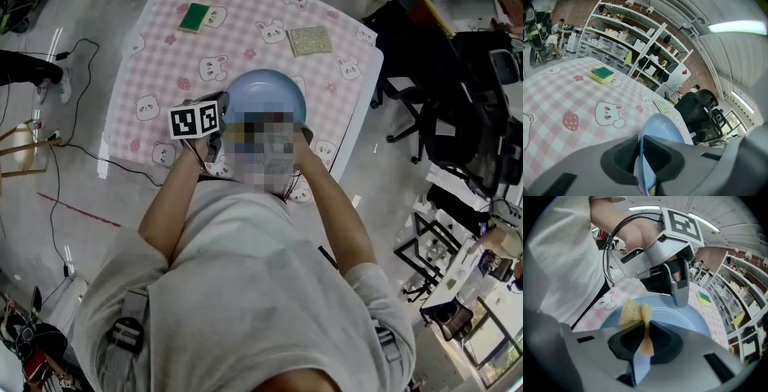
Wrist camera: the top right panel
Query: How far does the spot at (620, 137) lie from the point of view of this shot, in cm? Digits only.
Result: 12.7
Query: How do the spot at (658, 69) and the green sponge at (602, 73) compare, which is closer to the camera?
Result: green sponge at (602, 73)
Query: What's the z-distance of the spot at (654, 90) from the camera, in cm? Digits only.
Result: 222.1
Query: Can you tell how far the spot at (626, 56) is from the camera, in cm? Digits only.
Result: 152.2
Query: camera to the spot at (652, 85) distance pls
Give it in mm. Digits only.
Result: 2488
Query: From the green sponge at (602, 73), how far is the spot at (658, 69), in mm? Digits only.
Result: 1939
